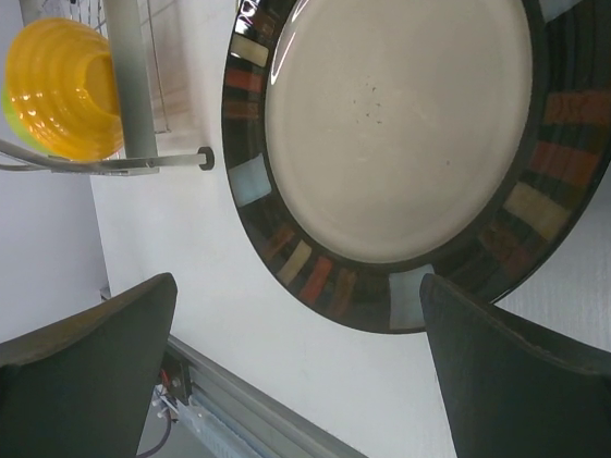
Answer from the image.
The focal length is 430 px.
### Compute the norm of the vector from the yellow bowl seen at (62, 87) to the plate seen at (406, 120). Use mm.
About 295mm apart.

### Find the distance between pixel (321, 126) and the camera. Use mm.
Its depth is about 245mm.

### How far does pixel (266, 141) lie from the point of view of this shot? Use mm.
274mm.

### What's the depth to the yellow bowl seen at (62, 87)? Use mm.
About 347mm.

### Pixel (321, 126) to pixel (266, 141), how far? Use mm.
My estimate is 45mm.

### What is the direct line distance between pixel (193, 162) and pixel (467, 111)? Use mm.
About 292mm apart.

